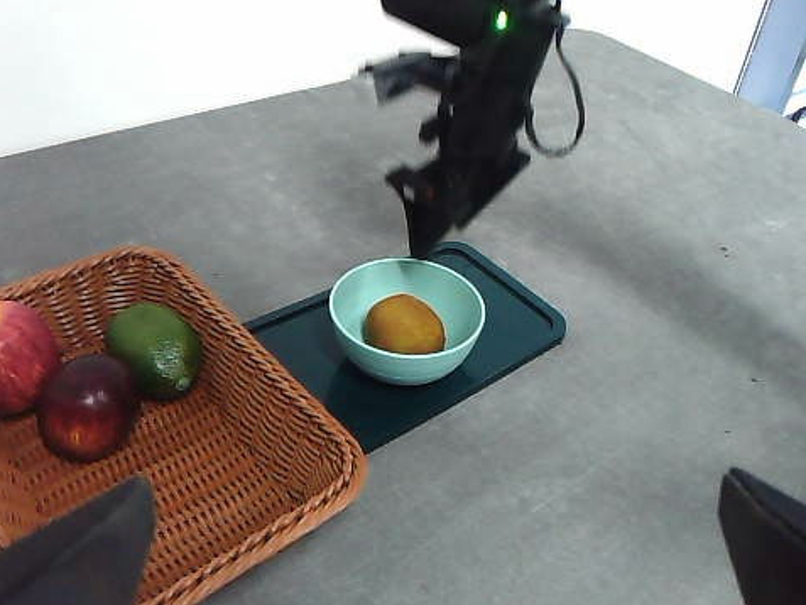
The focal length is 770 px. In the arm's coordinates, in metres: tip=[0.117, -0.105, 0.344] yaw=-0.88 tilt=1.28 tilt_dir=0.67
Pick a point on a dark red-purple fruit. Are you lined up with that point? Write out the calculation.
Dark red-purple fruit: pixel (85, 409)
Spot straight below the gripper: below the image
Offset right in the image: about -0.200 m
Offset up in the image: about 0.262 m
Image right, in the arm's axes = (cos(yaw), sin(yaw)) = (cos(-0.88), sin(-0.88)) = (0.637, -0.771)
Image up, in the arm's axes = (-sin(yaw), cos(yaw)) = (0.771, 0.637)
Move = offset right * image right + offset up * image up = -0.200 * (0.637, -0.771) + 0.262 * (0.771, 0.637) = (0.075, 0.321) m
Goal = tip + move = (0.117, -0.105) + (0.075, 0.321) = (0.192, 0.216) m
Length of the move = sqrt(0.075^2 + 0.321^2) = 0.330 m
Lined up (within 0.02 m)? 0.330 >= 0.02, so no
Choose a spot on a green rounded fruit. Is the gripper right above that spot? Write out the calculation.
Green rounded fruit: pixel (156, 350)
Spot straight below the gripper: below the image
Offset right in the image: about -0.174 m
Offset up in the image: about 0.318 m
Image right, in the arm's axes = (cos(yaw), sin(yaw)) = (cos(-0.88), sin(-0.88)) = (0.637, -0.771)
Image up, in the arm's axes = (-sin(yaw), cos(yaw)) = (0.771, 0.637)
Move = offset right * image right + offset up * image up = -0.174 * (0.637, -0.771) + 0.318 * (0.771, 0.637) = (0.134, 0.337) m
Goal = tip + move = (0.117, -0.105) + (0.134, 0.337) = (0.251, 0.232) m
Length of the move = sqrt(0.134^2 + 0.337^2) = 0.363 m
Lined up (within 0.02 m)? 0.363 >= 0.02, so no
